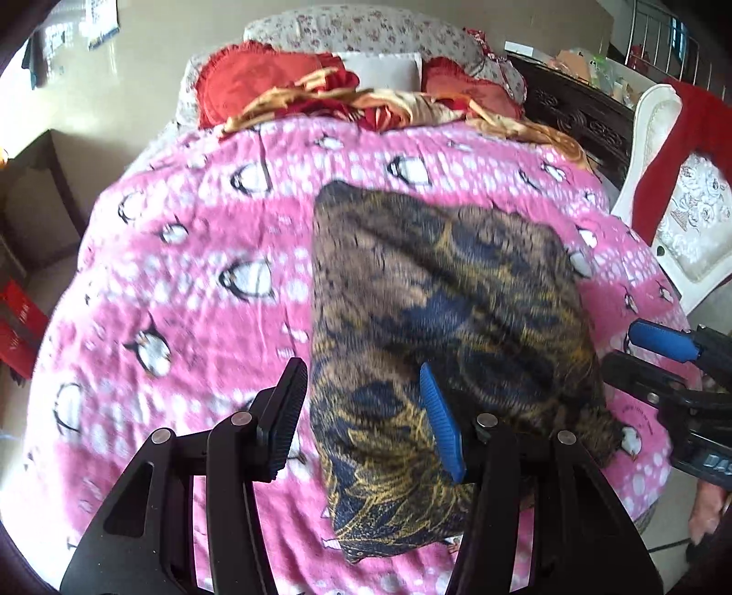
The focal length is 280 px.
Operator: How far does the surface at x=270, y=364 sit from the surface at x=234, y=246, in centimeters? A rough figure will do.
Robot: approx. 13 cm
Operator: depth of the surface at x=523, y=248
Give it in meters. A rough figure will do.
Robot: approx. 0.21 m
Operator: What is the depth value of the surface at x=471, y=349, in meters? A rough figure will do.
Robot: approx. 0.17 m
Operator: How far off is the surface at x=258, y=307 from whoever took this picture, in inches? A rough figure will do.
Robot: approx. 9 in
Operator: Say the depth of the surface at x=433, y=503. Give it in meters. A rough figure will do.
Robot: approx. 0.12 m
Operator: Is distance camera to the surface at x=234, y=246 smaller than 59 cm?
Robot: yes
